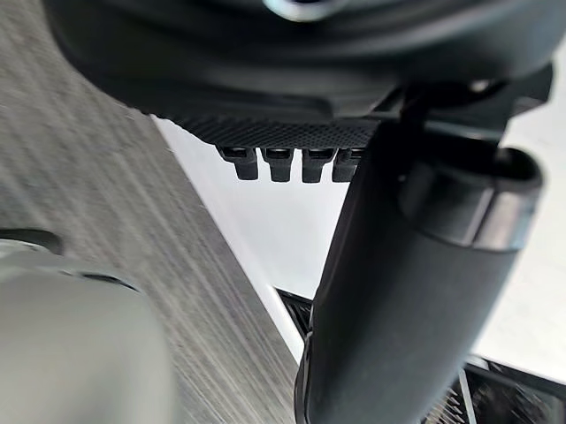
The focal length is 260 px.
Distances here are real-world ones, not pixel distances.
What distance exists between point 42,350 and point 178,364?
20.83 inches

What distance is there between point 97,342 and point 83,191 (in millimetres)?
415

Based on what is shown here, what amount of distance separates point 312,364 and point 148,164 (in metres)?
0.590

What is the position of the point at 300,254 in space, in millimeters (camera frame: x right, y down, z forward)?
(10, 56, 470)

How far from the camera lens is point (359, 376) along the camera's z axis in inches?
2.48

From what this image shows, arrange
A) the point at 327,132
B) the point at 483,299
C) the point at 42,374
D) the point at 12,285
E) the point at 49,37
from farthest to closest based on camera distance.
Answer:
the point at 49,37 → the point at 42,374 → the point at 12,285 → the point at 327,132 → the point at 483,299

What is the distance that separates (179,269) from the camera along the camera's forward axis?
0.595 meters

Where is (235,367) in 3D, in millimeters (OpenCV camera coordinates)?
(-158, 383, 697)

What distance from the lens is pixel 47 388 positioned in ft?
0.476

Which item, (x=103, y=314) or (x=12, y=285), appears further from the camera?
(x=103, y=314)

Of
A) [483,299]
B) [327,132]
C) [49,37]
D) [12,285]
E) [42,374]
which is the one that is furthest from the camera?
[49,37]

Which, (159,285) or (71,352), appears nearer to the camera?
(71,352)

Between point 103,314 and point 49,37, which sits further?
point 49,37

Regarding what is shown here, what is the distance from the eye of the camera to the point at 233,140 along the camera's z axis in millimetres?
85

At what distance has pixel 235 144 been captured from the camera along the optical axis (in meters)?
0.089

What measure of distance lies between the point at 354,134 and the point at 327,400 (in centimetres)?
7.5

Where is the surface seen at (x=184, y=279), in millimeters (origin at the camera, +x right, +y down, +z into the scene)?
(-255, 129, 603)

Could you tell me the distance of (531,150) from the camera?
0.588 ft

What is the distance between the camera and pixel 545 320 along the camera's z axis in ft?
0.783

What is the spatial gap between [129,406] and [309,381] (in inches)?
7.90

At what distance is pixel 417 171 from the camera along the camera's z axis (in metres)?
0.046

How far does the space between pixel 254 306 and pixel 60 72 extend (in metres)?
0.639

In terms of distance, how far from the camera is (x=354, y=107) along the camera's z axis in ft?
0.186
